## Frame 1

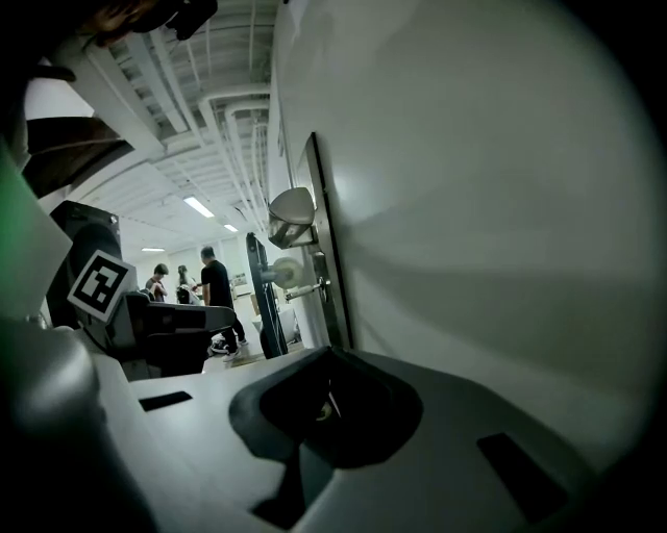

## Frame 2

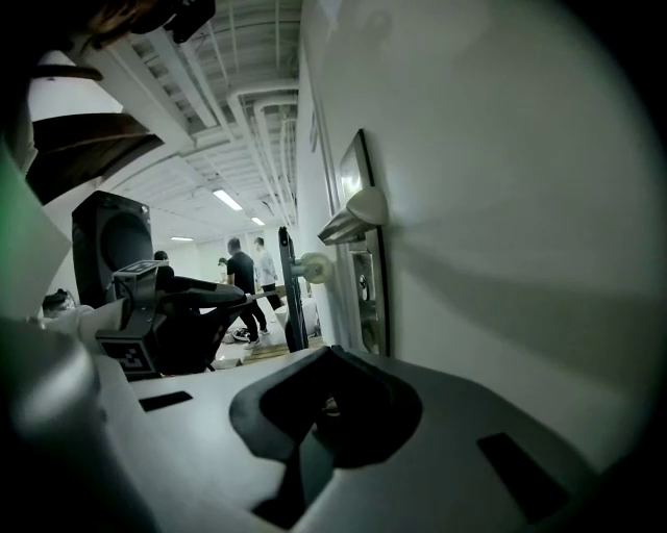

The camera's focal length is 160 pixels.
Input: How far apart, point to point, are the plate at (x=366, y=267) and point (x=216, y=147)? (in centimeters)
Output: 201.7
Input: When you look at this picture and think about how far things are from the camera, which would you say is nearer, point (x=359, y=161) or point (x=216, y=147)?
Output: point (x=359, y=161)
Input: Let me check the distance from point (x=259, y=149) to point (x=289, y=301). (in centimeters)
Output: 182.9
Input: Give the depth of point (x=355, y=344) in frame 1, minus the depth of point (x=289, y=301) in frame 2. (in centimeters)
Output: -34.1
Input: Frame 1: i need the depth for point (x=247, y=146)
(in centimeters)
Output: 143.9
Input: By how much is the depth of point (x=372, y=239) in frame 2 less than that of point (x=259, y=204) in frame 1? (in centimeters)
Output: 294.2
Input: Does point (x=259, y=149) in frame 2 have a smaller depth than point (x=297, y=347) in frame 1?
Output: Yes.
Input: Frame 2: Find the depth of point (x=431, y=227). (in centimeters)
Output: 10.6
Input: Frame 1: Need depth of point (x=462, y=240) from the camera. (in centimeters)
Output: 5.8
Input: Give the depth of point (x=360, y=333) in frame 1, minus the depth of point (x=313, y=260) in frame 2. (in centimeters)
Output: -40.6
